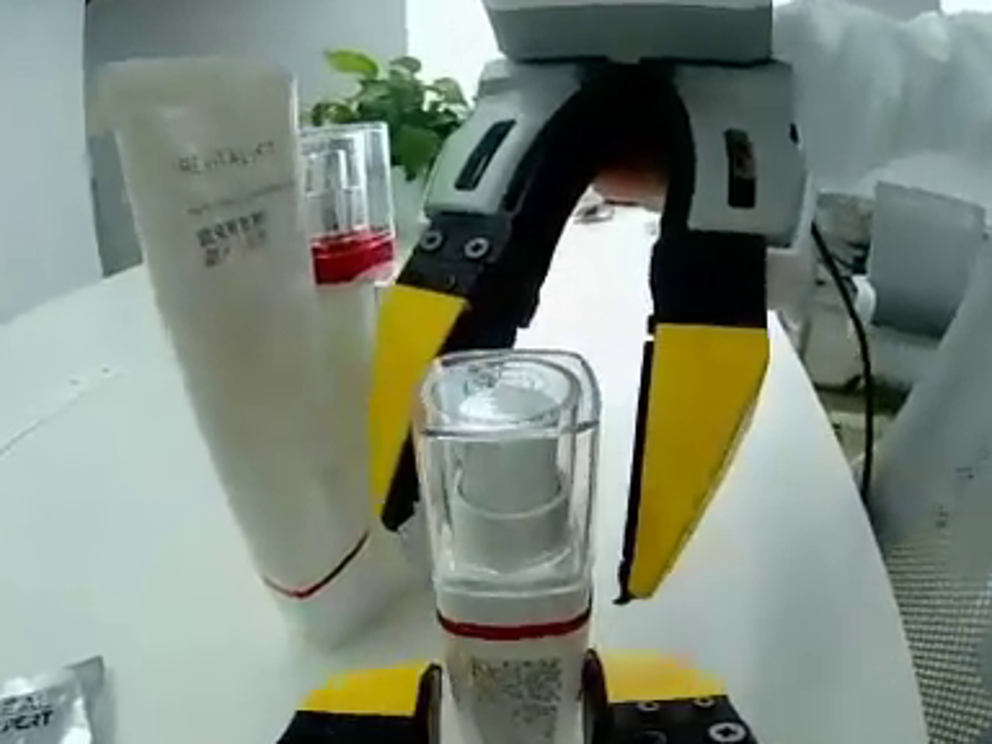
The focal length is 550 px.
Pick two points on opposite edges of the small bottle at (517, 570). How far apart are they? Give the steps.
True span ≈ 2.6 cm
Endpoints: (432, 570), (590, 570)
Span in pixels = 590 - 432 = 158 px
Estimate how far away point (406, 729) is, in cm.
7.7
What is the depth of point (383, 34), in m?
2.049
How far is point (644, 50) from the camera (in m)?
0.120
